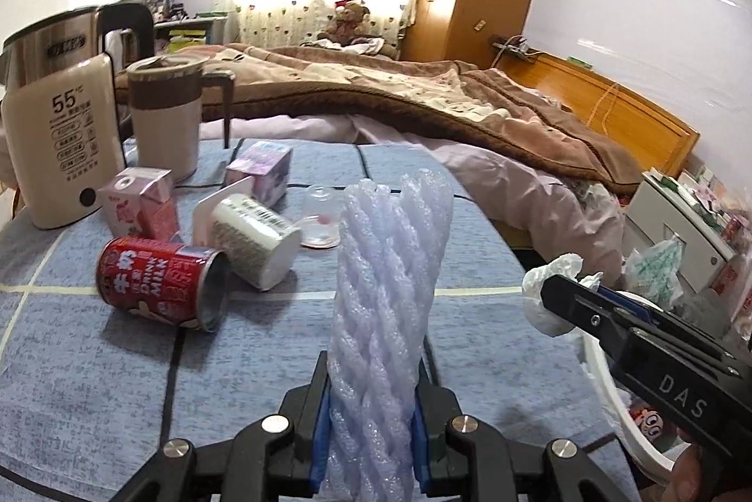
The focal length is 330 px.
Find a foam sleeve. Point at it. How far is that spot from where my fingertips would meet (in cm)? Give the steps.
Where the fingertips would meet: at (367, 361), depth ≈ 13.1 cm
Foam sleeve: at (385, 329), depth ≈ 9.0 cm
Ahead = object depth - fingertip depth = 9.0 - 13.1 = -4.1 cm
Right of the fingertips ≈ 0.5 cm
Down from the fingertips ≈ -2.0 cm
Total distance = sqrt(ahead^2 + right^2 + down^2) = sqrt((-4.1)^2 + 0.5^2 + (-2.0)^2) = 4.6 cm
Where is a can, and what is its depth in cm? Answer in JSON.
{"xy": [162, 283], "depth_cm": 16.3}
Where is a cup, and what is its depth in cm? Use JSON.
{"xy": [254, 245], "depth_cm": 19.9}
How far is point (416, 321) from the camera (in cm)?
9.1
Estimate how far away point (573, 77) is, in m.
1.274
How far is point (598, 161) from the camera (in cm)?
89.2
